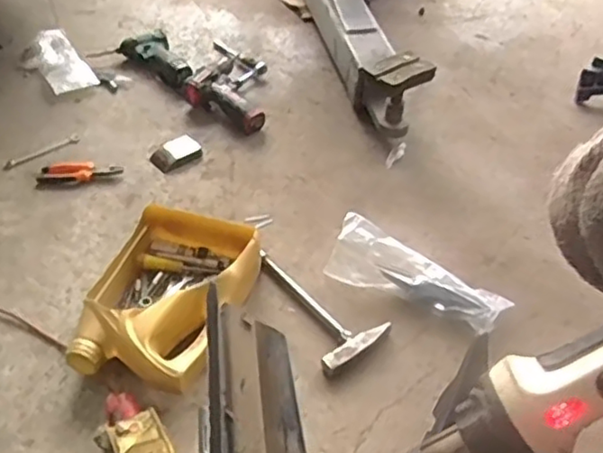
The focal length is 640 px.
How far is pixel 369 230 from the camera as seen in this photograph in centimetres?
103.8

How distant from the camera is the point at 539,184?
4.154ft

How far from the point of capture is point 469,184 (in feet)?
4.190

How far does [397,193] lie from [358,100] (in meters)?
0.274

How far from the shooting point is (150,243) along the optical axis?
3.631 feet

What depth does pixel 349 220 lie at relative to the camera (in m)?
1.047

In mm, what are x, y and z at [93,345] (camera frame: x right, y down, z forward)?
(-286, 163, 875)

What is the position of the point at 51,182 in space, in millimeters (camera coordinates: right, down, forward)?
(-473, -83, 1208)

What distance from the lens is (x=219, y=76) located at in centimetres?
139.4

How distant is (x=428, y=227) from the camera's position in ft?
3.805

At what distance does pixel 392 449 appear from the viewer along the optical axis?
0.861 meters

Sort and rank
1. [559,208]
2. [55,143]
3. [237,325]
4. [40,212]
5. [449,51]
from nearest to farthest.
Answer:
[559,208] < [237,325] < [40,212] < [55,143] < [449,51]

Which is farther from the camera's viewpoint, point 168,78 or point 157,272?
point 168,78

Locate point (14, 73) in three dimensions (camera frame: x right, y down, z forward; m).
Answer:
(-0.676, -0.360, 1.503)

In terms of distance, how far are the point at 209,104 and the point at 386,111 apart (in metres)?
0.392

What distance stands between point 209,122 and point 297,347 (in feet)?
1.961

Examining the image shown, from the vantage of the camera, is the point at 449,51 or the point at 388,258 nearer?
the point at 388,258

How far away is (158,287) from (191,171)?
311mm

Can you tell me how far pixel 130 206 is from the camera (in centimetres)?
118.5

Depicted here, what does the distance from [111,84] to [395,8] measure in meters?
0.839

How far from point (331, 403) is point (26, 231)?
0.621 metres

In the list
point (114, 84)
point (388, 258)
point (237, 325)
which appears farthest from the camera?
point (114, 84)

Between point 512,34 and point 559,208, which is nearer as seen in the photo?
point 559,208
